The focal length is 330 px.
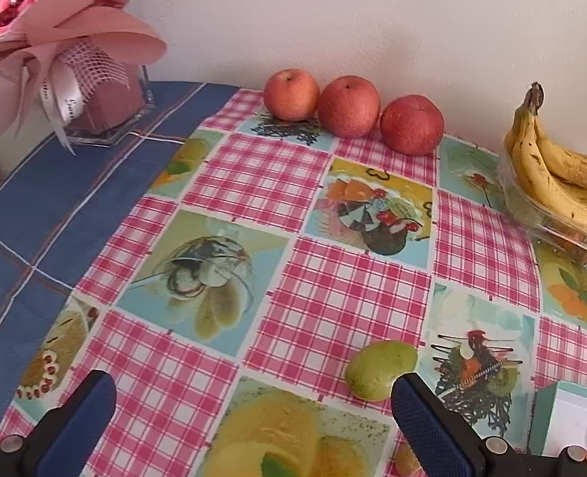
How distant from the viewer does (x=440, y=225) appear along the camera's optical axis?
12.01 inches

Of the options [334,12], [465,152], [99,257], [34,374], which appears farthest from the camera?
[465,152]

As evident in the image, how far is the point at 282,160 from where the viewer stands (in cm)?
35.1

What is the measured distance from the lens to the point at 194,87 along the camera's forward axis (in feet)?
1.575

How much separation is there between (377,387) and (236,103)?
40.6 cm

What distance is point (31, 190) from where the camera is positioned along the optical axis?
1.107 feet

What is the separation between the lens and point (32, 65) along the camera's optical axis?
239 millimetres

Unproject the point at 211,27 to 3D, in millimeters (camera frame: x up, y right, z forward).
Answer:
(323, -110, 416)

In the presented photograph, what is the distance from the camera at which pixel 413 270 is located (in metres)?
0.273

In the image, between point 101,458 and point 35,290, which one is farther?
point 35,290

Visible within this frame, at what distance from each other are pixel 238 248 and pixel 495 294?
9.33 inches

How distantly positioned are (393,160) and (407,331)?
21.0 centimetres

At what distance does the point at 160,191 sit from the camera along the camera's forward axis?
32.6cm

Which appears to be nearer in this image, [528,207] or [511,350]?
[511,350]

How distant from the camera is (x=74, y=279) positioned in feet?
0.848

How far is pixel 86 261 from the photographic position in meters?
0.271

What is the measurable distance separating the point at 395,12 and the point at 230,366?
43.0 centimetres

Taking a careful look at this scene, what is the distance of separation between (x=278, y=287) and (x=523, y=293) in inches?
9.20

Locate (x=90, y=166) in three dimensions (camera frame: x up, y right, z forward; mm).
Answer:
(100, -254, 361)

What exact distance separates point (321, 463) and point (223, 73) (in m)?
0.516

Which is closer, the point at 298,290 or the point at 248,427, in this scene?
the point at 248,427

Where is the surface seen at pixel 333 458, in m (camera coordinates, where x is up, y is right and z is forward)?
(-0.143, 0.031, 0.183)

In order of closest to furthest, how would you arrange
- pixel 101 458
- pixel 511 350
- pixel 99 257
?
pixel 101 458 → pixel 511 350 → pixel 99 257
